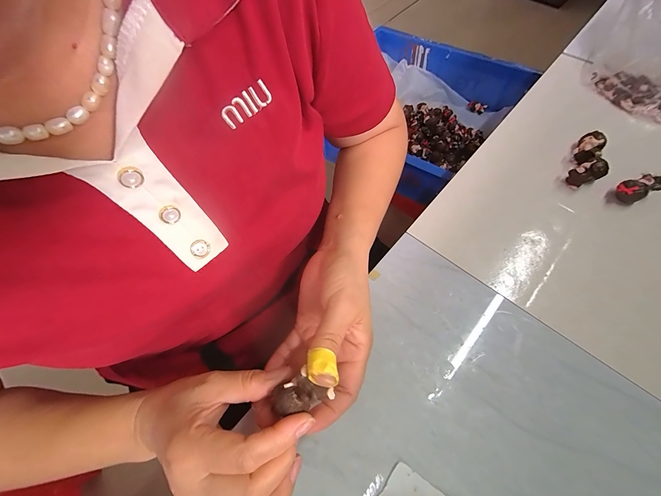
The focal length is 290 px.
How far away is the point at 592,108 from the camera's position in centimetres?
41.1

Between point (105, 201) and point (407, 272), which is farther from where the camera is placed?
point (407, 272)

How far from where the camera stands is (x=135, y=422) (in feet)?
0.708

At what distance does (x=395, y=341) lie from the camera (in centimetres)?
27.2

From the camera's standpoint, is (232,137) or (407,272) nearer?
(232,137)

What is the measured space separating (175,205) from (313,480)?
0.230 m

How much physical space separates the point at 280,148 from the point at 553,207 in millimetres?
531

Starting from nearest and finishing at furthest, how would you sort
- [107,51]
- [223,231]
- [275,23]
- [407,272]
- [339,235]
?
[107,51] → [275,23] → [223,231] → [339,235] → [407,272]

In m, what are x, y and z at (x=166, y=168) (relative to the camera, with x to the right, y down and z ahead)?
(-0.100, -0.049, 0.177)

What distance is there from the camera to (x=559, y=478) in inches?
8.64

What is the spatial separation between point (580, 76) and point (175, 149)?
549mm

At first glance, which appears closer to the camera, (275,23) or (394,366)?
(275,23)

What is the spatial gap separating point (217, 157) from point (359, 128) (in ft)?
0.483

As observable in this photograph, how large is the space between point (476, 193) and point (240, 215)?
0.603 meters

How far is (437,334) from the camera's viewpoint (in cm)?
27.4

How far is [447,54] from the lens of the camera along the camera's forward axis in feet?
2.496

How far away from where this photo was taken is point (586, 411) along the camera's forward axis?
238 millimetres

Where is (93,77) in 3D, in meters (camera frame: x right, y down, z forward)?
(-0.113, -0.081, 0.139)

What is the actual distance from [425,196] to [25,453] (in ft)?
2.128

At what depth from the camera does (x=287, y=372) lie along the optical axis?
0.679ft

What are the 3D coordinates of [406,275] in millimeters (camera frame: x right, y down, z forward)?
(78, 28, 298)

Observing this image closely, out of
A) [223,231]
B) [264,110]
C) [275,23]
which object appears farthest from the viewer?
[223,231]

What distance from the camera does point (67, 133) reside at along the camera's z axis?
0.143 meters
